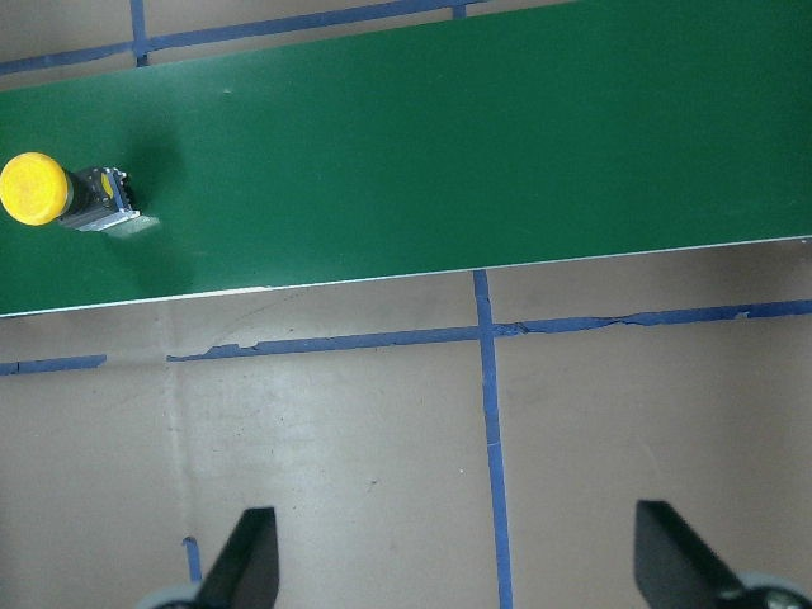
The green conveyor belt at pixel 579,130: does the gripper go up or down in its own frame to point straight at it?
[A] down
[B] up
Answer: [B]
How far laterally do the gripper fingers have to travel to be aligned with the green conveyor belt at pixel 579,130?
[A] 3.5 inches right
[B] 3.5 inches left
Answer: [A]
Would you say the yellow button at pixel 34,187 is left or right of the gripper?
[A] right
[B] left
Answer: [B]
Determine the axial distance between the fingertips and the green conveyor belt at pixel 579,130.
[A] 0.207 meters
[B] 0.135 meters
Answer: [A]
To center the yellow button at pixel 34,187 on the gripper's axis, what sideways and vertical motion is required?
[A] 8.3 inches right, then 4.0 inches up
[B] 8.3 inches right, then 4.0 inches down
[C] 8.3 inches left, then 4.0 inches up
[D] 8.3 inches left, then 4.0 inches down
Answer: [C]
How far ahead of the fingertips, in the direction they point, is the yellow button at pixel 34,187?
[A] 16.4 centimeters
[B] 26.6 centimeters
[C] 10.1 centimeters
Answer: [A]
